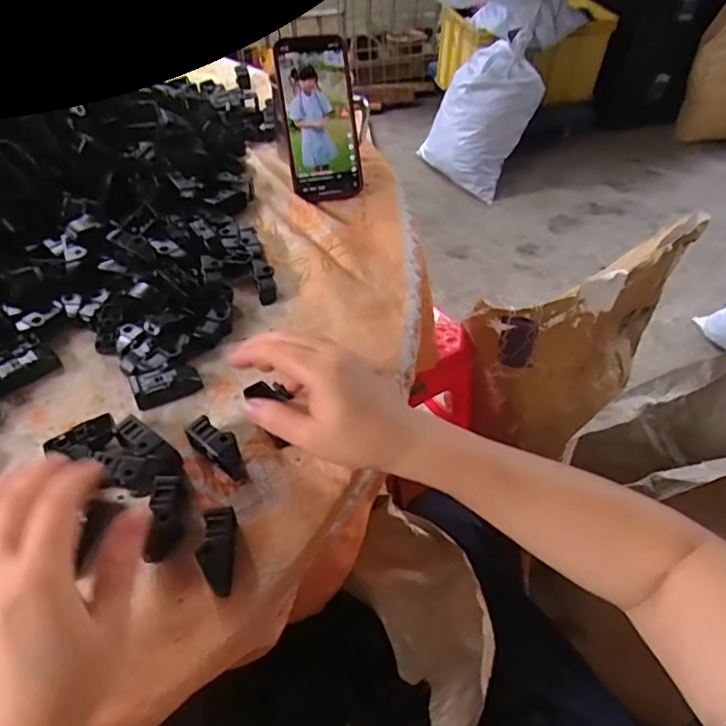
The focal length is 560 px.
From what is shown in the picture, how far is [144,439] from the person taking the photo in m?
0.369

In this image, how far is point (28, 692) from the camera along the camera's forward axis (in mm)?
229

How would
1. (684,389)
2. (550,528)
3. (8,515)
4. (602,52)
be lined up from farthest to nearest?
1. (602,52)
2. (684,389)
3. (550,528)
4. (8,515)

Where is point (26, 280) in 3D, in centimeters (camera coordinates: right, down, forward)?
(-27.3, -6.7, 45.0)

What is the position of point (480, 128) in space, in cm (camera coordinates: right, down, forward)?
(30.5, -61.2, 145.0)

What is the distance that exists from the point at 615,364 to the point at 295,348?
70.8cm

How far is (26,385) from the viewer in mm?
417

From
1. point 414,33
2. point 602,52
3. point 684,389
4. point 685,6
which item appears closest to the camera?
point 684,389

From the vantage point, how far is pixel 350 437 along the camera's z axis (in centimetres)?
34.3

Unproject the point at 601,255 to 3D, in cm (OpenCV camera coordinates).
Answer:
(60.9, -27.5, 142.3)

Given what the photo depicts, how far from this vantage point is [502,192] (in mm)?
1596

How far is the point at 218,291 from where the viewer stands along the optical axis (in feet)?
1.523

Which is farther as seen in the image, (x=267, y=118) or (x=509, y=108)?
(x=509, y=108)

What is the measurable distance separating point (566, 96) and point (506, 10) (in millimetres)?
295

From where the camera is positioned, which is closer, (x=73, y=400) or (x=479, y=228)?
(x=73, y=400)

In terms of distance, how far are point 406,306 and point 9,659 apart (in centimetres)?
35.5

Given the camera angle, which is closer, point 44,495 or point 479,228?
point 44,495

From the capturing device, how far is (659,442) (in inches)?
24.01

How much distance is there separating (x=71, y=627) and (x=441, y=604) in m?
0.363

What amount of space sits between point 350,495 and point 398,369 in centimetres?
11.1

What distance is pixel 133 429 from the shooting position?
37.3cm

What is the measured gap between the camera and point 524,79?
1.346m

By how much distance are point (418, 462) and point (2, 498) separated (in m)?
0.225
